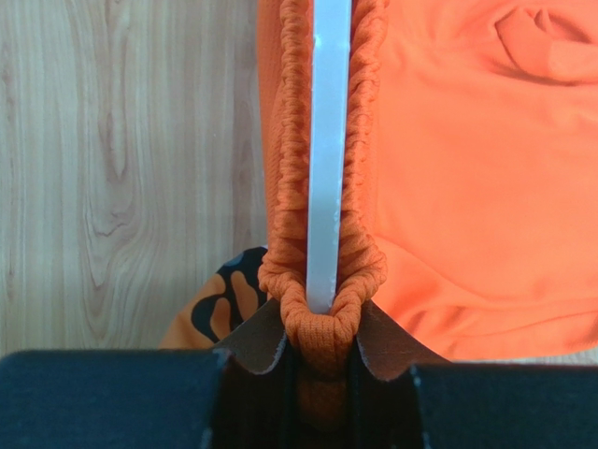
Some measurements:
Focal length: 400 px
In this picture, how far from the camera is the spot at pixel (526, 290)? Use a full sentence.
The spot at pixel (526, 290) lies at roughly 26.0 cm from the camera.

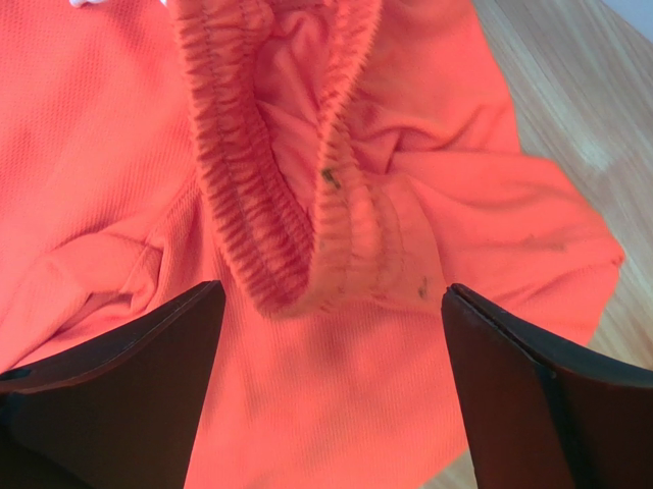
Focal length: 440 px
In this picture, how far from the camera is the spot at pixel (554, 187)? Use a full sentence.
The spot at pixel (554, 187) lies at roughly 21.4 cm from the camera.

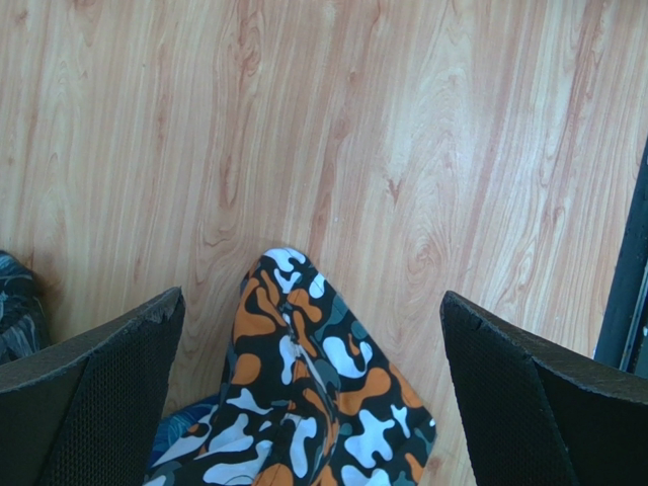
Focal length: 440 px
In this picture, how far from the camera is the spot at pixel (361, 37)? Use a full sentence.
The spot at pixel (361, 37) lies at roughly 40.5 cm from the camera.

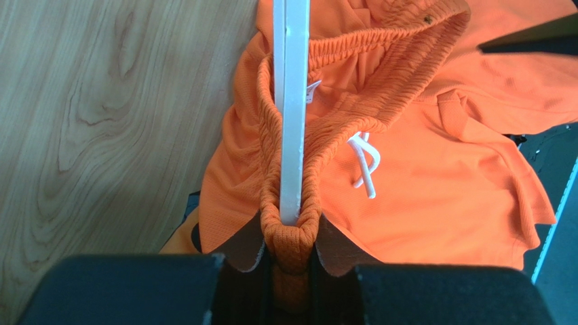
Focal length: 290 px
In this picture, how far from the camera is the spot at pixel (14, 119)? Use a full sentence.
The spot at pixel (14, 119) lies at roughly 20.3 cm from the camera.

